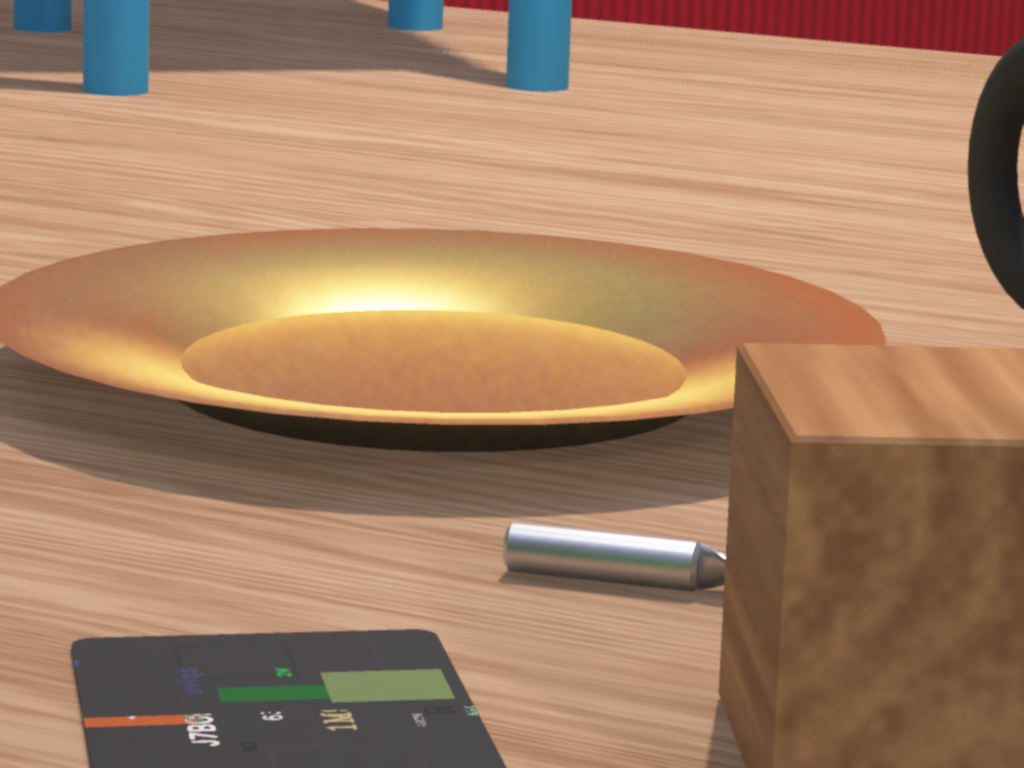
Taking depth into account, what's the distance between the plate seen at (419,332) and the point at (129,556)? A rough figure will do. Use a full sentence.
Measured point to point, the plate seen at (419,332) and the point at (129,556) are 16 cm apart.

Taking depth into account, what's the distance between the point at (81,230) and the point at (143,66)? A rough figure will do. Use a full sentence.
Measured point to point, the point at (81,230) and the point at (143,66) are 23 cm apart.

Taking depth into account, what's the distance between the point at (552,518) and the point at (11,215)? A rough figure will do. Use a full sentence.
Measured point to point, the point at (552,518) and the point at (11,215) are 29 cm apart.

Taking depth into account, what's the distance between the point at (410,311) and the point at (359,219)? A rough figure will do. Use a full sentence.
Measured point to point, the point at (410,311) and the point at (359,219) are 13 cm apart.

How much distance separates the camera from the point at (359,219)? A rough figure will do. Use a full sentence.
The point at (359,219) lies at roughly 79 cm from the camera.

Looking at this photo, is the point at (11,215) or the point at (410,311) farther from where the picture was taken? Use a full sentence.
Of the point at (11,215) and the point at (410,311), the one farther from the camera is the point at (11,215).

